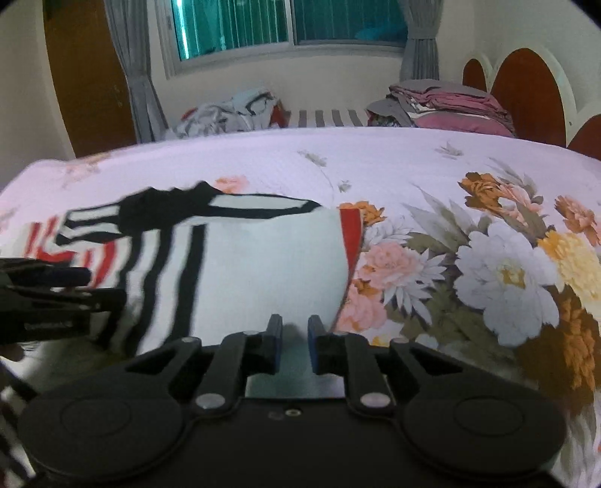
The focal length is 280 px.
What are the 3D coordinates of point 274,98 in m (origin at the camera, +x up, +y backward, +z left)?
(0.859, -1.357, 0.115)

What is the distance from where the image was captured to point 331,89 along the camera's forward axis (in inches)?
61.94

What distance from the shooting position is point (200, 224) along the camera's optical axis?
0.943 ft

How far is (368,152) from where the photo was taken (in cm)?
39.4

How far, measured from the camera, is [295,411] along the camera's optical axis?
54 mm

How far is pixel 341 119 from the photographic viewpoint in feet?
4.779

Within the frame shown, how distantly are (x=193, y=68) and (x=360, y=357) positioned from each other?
2.081m

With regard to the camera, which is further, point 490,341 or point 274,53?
point 274,53

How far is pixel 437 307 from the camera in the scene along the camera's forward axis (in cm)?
19.3

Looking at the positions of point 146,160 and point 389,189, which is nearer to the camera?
point 389,189

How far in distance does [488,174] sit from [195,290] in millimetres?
410

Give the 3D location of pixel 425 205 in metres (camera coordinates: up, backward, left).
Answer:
(0.056, -0.288, -0.146)

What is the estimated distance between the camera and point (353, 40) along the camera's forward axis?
1.396m

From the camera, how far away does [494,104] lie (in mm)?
772

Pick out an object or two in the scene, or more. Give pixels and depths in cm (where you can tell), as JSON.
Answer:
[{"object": "brown headboard", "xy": [526, 90]}, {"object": "garment", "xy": [263, 270], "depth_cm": 22.8}, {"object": "bedspread", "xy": [488, 262], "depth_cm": 21.7}]

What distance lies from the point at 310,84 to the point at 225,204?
5.370ft

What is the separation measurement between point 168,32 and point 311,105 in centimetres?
118.6
